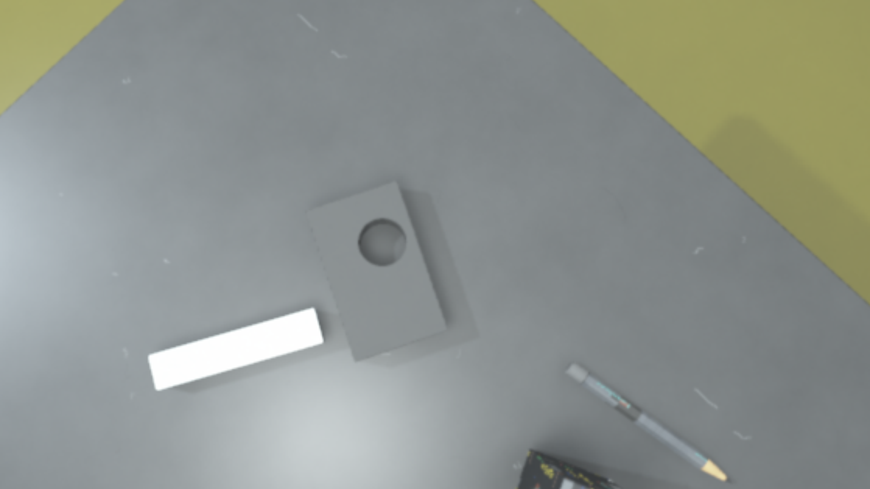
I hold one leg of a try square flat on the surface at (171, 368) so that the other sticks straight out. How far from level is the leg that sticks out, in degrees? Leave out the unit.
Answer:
90
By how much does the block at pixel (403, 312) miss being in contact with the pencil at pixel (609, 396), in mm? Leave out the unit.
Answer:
81
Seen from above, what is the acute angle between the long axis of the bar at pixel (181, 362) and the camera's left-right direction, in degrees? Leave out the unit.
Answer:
16
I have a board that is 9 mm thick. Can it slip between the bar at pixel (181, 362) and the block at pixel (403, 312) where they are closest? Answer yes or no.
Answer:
yes
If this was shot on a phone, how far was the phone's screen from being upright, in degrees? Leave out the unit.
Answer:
82
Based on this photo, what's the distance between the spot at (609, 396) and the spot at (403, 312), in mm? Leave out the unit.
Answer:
142
